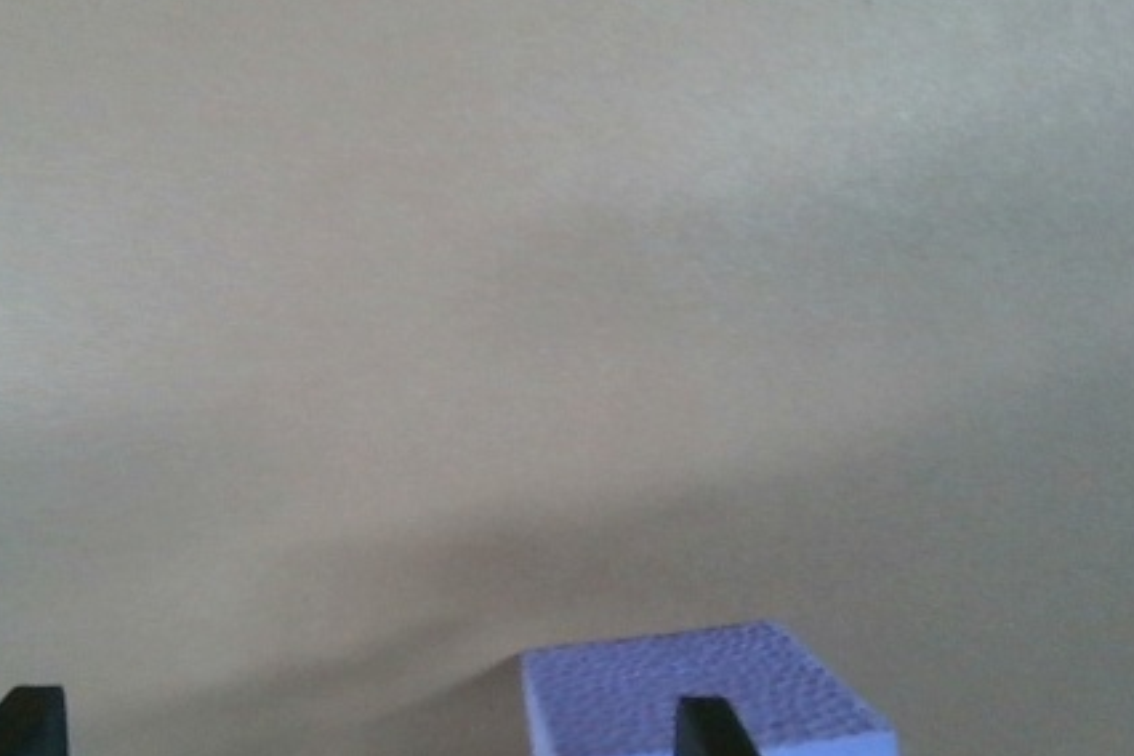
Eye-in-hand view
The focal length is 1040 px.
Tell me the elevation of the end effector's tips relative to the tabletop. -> 68 millimetres
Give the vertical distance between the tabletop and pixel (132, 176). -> 0 millimetres
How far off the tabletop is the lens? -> 230 millimetres
